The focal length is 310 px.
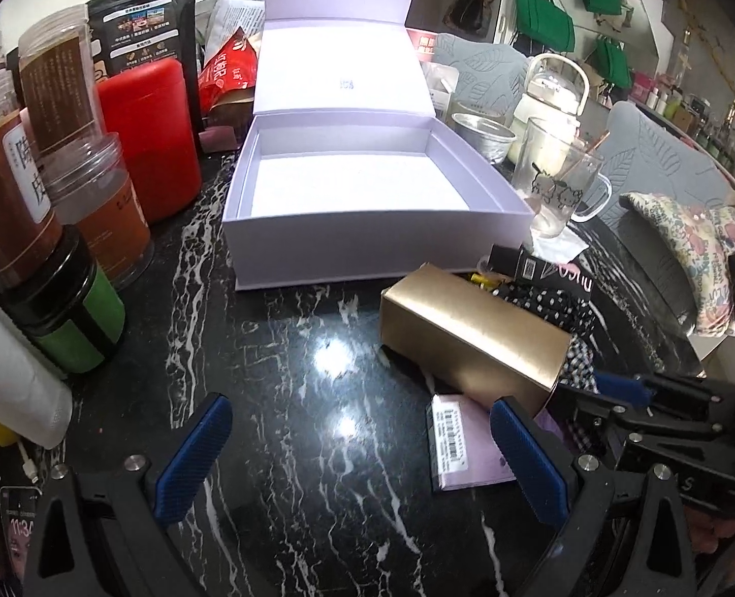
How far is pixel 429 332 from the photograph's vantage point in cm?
15.4

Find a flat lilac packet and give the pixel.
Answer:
[466, 444]

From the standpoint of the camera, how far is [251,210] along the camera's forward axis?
0.827 ft

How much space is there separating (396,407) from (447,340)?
49mm

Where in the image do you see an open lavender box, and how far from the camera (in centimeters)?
(359, 190), 29.5 centimeters

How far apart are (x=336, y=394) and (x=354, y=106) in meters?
0.32

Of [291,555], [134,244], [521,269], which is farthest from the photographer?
[134,244]

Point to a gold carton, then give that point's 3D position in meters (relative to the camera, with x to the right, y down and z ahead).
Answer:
(470, 336), at (0.048, 0.018, 0.140)

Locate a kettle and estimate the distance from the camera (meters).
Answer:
(552, 98), 0.298 meters

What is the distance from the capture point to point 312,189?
0.29 m

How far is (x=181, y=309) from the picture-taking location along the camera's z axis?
0.19 m

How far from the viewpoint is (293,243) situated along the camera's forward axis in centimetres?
18.6

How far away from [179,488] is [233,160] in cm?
37.4

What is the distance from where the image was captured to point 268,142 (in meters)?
0.32

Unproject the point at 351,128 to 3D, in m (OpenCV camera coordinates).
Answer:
(-0.018, -0.204, 0.335)

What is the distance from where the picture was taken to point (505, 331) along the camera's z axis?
0.14m

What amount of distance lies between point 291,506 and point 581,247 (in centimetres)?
36.0

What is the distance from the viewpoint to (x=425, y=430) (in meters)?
0.16

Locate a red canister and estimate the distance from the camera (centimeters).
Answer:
(151, 133), 18.7 centimeters

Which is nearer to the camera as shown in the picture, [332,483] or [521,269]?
[332,483]

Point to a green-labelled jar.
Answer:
(74, 317)

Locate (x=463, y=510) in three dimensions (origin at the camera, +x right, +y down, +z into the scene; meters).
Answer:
(0.050, 0.108, 0.127)

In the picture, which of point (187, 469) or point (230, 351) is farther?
point (230, 351)
